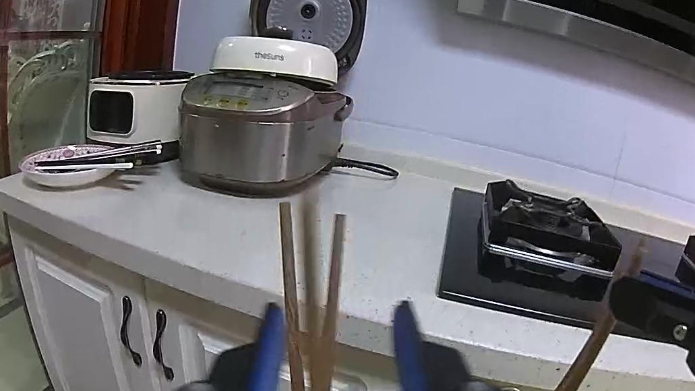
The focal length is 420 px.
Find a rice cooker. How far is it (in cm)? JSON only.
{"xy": [259, 121], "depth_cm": 59.1}
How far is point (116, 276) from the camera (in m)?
0.522
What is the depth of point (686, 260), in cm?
61.3
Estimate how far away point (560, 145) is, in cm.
82.3
